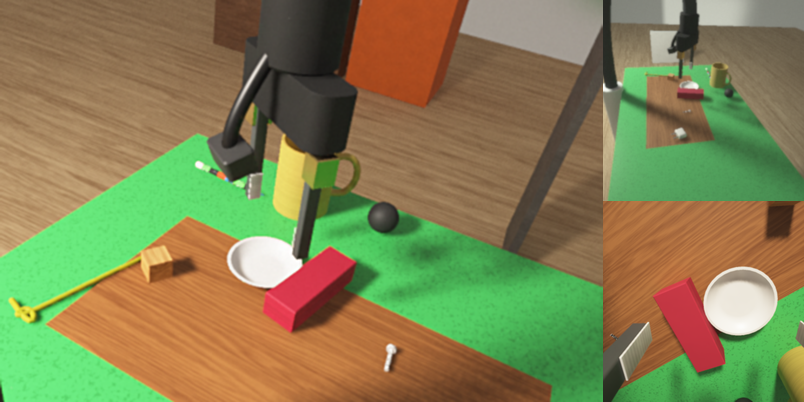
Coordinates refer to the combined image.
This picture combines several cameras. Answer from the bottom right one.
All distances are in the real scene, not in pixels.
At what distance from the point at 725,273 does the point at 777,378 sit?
19.3cm

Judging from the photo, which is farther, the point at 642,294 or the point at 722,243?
the point at 642,294

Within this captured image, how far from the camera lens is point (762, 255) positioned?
161mm

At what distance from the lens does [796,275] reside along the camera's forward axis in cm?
16.6

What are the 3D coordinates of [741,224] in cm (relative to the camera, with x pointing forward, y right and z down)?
(15.1, 4.0, -8.3)

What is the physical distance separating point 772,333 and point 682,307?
132mm

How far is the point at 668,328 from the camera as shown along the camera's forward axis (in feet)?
0.67

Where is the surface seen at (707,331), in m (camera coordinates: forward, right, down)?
(0.165, 0.005, 0.035)

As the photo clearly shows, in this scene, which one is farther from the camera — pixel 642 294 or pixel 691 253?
pixel 642 294

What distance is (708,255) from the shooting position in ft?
0.54

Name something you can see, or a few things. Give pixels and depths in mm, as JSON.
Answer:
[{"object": "bowl", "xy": [740, 300], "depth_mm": 177}, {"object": "block", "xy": [691, 324], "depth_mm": 163}]

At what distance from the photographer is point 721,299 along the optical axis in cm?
17.9

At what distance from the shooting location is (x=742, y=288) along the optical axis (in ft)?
0.56

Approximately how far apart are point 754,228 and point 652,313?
16.3 cm

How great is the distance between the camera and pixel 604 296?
192mm

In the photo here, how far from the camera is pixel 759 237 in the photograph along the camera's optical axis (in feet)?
0.51

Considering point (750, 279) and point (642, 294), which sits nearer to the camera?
point (750, 279)

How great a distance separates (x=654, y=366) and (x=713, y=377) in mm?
96
